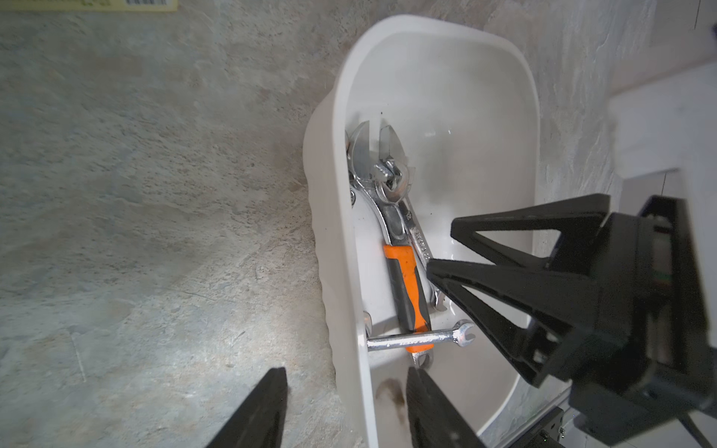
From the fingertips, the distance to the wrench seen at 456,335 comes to 15.3 centimeters.
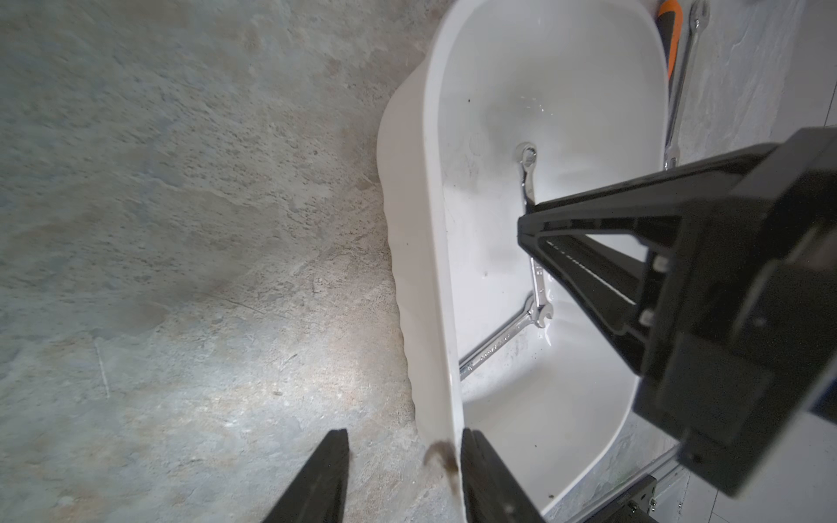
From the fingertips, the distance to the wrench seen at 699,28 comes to 42.2 centimeters.
